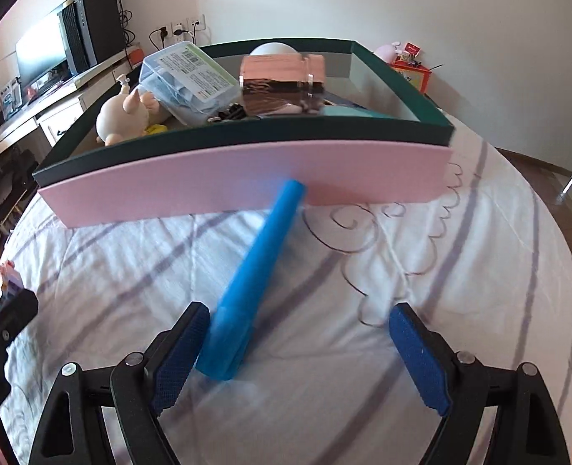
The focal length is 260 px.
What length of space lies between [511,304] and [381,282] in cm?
8.7

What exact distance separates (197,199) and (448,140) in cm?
14.9

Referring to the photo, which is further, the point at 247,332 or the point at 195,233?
the point at 195,233

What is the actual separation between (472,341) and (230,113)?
0.233 metres

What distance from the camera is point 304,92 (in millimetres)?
147

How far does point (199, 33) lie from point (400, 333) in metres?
1.354

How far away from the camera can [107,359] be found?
0.096 m

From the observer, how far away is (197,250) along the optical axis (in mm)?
137

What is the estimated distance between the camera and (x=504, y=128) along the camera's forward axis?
121.6 cm

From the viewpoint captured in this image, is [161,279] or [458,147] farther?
[458,147]

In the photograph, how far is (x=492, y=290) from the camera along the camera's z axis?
0.109 metres

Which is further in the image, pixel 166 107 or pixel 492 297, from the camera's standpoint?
pixel 166 107

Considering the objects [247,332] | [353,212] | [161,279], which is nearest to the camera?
[247,332]

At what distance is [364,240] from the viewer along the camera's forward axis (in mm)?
136

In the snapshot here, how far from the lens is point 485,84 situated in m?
1.011

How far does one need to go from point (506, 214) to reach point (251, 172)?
0.614 feet

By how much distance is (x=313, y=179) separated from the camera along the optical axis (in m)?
0.138

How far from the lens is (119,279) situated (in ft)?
0.409

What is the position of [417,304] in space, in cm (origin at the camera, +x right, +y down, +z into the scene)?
(6.4, 3.5, 11.1)

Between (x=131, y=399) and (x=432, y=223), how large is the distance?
171 mm

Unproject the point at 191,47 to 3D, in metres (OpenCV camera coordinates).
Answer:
(-0.092, -0.175, 0.185)

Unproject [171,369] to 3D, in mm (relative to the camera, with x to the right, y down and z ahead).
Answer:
(-39, 45, 71)

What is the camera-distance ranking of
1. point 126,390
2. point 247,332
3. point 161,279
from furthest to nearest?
point 161,279
point 247,332
point 126,390
